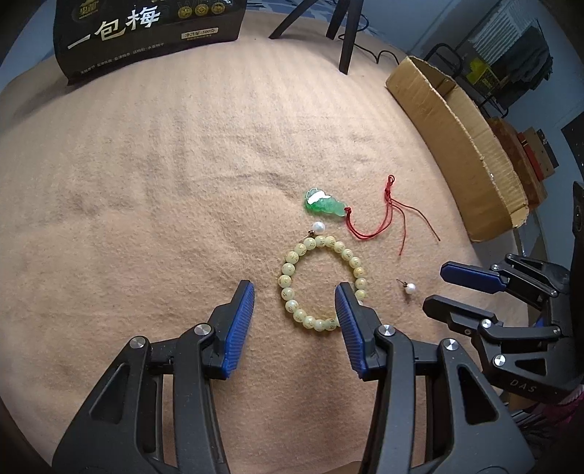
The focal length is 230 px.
Work out how far the spot at pixel (x=230, y=164) is from the camera's viewpoint.
[A] 0.28 metres
[B] 1.01 metres
[C] 0.15 metres
[D] 0.53 metres
[C]
How far is the spot at pixel (x=152, y=96) from where the picture was taken?
[A] 0.15 metres
[B] 0.03 metres
[C] 0.07 metres
[A]
What distance is the spot at pixel (x=390, y=224) from the camera at?
[A] 0.17 metres
[B] 0.05 metres
[C] 0.09 metres
[A]
